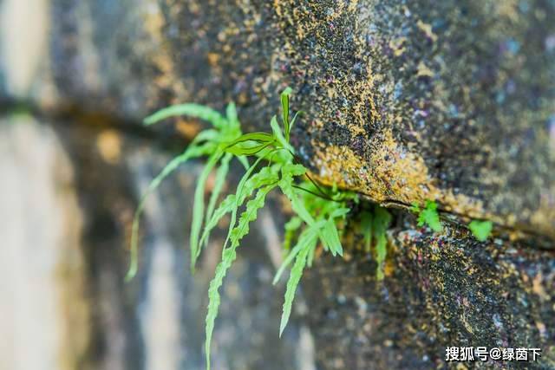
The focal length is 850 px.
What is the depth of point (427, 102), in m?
0.40
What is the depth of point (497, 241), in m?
0.40
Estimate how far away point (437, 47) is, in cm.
39.1
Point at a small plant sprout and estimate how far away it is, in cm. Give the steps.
Position in the image: (376, 235)
Edge pixels: (374, 206), (380, 279)
Size in the image = √((380 − 374)² + (279 − 206)²) = 73 px
Real size ≈ 4.0 cm
Distance from the camera = focal length × real size ÷ size in the image = 850 × 4.0 ÷ 73 = 46.6 cm
